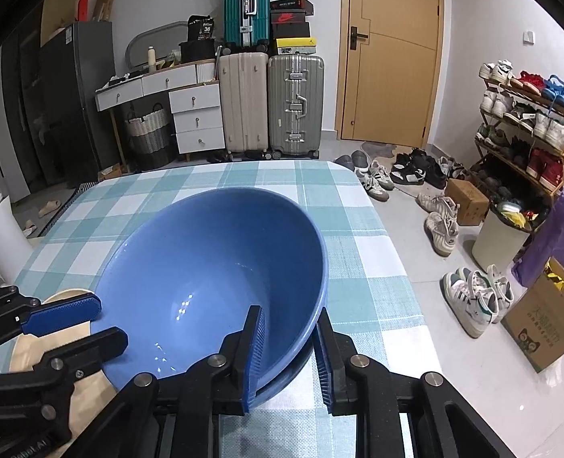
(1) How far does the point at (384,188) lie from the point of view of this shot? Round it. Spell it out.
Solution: One hundred forty-nine centimetres.
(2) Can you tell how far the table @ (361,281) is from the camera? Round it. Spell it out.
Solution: Twenty-nine centimetres.
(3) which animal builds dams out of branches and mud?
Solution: the beaver
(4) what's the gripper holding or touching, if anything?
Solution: a blue bowl
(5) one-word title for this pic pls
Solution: Tableware
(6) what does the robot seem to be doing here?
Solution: handling a blue bowl
